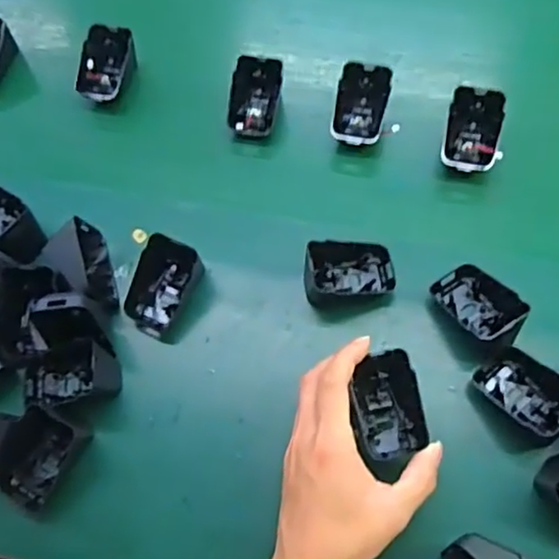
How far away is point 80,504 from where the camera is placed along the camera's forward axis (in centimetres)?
45.2

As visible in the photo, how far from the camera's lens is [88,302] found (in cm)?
44.8

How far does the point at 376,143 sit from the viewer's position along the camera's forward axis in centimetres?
55.5

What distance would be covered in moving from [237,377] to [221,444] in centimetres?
5.1

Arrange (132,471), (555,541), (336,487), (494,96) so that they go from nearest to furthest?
1. (336,487)
2. (555,541)
3. (132,471)
4. (494,96)

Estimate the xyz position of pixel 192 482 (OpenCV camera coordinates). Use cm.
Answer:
(-6.2, 14.6, 44.1)

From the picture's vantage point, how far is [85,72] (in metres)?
0.576

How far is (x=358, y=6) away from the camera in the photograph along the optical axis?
1015 mm

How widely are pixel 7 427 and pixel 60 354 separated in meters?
0.062

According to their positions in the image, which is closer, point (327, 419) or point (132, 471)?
point (327, 419)

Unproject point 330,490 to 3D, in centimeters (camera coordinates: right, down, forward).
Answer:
(3.0, 12.4, 36.1)

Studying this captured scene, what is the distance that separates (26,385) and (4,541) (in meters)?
0.142

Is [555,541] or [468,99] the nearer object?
[555,541]

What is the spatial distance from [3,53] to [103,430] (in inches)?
14.91

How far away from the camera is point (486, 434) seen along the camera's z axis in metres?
0.439

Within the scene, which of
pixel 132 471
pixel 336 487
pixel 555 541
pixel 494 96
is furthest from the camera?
pixel 494 96

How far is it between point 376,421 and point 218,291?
0.536 feet

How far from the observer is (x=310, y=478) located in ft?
1.200

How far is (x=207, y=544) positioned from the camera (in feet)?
1.403

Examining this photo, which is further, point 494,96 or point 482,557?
point 494,96

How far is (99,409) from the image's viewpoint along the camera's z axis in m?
0.465

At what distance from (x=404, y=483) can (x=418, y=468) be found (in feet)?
0.047

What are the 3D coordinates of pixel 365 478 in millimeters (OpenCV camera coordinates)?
(52, 120, 367)
